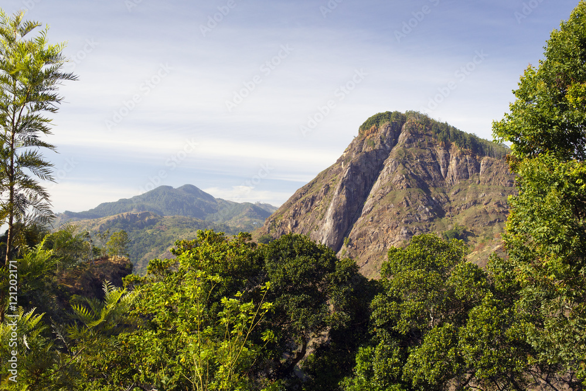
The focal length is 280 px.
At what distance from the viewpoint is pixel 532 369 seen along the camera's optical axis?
52.4 ft

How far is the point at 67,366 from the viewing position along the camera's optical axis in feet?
22.2

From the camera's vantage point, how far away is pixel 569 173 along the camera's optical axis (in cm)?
895

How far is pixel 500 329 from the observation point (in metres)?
13.9

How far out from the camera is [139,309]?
488 inches

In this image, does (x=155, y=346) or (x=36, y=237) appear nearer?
(x=36, y=237)

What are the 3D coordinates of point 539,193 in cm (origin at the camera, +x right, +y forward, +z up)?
(855, 970, 6)

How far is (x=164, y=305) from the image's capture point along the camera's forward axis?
30.6 feet

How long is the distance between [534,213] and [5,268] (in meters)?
14.9

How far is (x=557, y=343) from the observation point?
9945 mm

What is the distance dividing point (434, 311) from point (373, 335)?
4.04 meters

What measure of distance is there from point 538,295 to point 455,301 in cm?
728

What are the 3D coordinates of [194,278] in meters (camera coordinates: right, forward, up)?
(-2.77, 7.88, -2.33)

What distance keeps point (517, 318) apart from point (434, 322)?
15.9 feet

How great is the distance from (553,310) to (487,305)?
14.6 ft

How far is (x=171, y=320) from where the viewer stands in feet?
27.3

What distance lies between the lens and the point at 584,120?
944 cm

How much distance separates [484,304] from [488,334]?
165 cm

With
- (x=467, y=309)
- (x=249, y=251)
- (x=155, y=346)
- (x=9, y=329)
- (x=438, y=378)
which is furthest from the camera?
(x=249, y=251)

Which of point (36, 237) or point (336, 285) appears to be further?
point (336, 285)

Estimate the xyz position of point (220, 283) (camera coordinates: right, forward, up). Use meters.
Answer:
(-4.53, 17.36, -5.45)

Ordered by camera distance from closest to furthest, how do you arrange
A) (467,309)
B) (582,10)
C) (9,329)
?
(9,329)
(582,10)
(467,309)

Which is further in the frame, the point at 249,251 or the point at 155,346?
the point at 249,251
